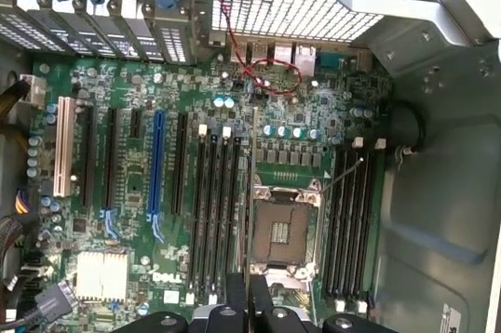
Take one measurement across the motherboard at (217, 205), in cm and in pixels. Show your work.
Actual size ≈ 30.8 cm
Opposite edges: (39, 208), (378, 203)
Size in the image = √((378 − 39)² + (208 − 203)²) = 339 px
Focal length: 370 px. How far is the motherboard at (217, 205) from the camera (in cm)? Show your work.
Distance from the camera = focal length × actual size / size in the image = 370 × 30.8 / 339 = 33.6 cm
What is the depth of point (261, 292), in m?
0.13
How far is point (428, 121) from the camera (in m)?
0.28
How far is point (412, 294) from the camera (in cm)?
28.7
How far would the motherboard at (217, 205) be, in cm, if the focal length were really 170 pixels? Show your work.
Distance from the camera = focal length × actual size / size in the image = 170 × 30.8 / 339 = 15.4 cm
